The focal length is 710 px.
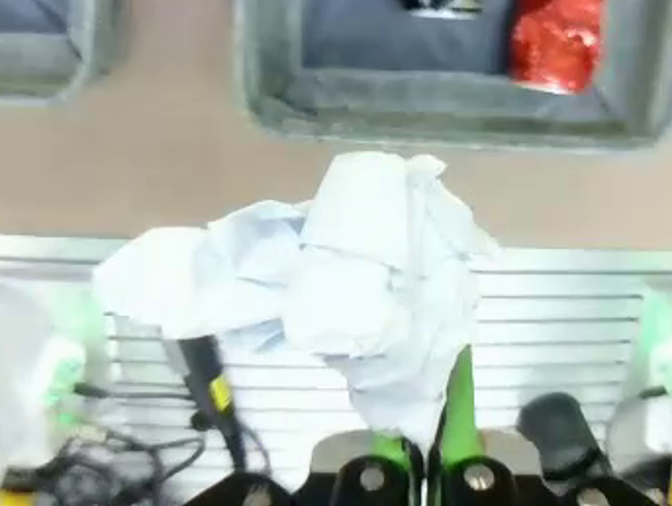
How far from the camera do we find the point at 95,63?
0.405 meters

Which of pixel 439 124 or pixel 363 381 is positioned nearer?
pixel 363 381

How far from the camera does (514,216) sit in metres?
0.536

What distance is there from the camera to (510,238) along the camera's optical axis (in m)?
0.543

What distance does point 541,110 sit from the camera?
1.610 feet

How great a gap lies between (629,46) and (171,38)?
321 mm

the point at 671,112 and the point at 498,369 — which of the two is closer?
the point at 671,112

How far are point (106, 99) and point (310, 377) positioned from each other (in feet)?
1.319

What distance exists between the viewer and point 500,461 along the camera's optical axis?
0.377 ft

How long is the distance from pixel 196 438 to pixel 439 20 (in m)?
0.540

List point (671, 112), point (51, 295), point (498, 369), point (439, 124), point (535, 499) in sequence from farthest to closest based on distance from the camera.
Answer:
point (498, 369) → point (51, 295) → point (439, 124) → point (671, 112) → point (535, 499)

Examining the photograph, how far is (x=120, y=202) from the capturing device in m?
0.522

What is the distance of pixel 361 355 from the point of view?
114 millimetres

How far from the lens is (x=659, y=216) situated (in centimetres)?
53.9

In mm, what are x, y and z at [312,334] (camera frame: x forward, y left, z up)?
(110, 4, -13)

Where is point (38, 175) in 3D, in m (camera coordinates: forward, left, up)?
(0.510, 0.228, 0.057)

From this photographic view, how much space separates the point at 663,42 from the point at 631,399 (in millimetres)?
497

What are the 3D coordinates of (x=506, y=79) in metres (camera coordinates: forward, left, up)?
(0.483, -0.120, 0.122)

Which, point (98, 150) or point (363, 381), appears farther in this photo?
point (98, 150)

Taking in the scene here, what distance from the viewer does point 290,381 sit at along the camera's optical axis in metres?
0.776

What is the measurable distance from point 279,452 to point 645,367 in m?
0.440

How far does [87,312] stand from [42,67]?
1.090 ft

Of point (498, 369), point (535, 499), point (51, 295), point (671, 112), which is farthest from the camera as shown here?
point (498, 369)
